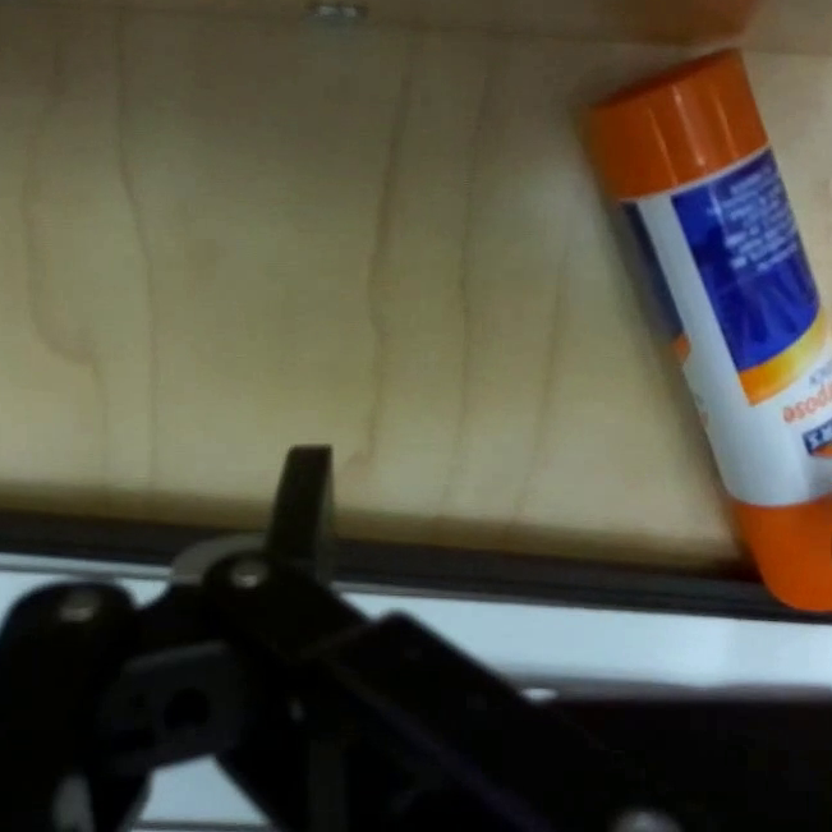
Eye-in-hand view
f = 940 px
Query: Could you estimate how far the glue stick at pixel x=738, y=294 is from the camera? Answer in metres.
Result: Somewhere near 0.161 m.
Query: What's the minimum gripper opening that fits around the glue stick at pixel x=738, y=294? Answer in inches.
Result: Somewhere near 1.0 in.
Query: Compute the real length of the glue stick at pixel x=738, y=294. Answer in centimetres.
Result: I'd say 10.5 cm.
